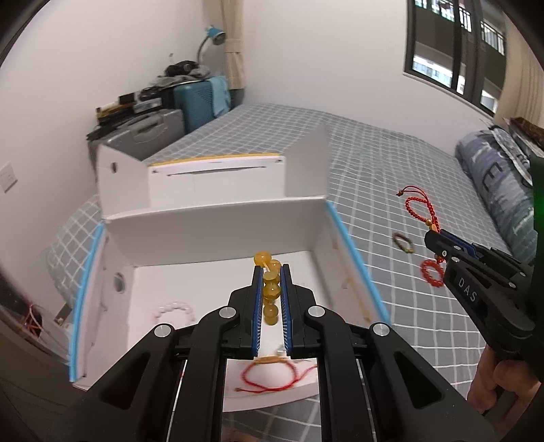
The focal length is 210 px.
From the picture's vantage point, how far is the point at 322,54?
0.87 m

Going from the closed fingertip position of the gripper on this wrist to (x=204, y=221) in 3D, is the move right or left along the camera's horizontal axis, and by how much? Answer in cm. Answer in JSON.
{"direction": "left", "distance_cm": 8.9}

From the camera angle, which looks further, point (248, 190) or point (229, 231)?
point (248, 190)

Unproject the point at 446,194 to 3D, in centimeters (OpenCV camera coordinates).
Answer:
(73.6, -12.1, 63.5)

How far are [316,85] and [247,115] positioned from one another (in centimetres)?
44.9

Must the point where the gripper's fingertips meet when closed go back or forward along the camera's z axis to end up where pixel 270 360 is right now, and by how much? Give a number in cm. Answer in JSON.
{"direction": "forward", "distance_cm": 10.0}

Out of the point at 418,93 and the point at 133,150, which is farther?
the point at 418,93

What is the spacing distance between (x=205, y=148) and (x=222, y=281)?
0.60 m

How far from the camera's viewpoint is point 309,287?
1.039 feet

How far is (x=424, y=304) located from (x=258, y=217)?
1.104ft

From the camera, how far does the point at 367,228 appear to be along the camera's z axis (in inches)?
17.48

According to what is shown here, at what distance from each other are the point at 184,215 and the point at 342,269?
218mm

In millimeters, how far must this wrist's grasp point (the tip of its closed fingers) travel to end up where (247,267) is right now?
212

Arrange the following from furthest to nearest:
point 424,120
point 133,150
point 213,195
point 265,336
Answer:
point 424,120, point 133,150, point 213,195, point 265,336

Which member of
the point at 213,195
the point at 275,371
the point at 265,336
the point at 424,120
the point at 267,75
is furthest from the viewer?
the point at 267,75

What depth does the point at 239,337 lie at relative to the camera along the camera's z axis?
0.07 m

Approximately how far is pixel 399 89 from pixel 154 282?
1.34 m

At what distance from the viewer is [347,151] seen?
2.675ft

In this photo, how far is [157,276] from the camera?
1.003 feet

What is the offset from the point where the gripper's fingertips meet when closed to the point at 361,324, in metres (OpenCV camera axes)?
(0.110, 0.087, 0.084)

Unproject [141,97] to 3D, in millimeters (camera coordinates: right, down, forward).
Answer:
(-623, -611, 732)

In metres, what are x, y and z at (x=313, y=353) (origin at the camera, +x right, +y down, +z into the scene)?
(0.015, 0.045, 0.062)

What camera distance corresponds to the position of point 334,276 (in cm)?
28.2

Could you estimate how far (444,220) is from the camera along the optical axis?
1.655 feet

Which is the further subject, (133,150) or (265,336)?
(133,150)

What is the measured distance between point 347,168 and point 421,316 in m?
0.56

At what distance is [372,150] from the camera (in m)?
0.84
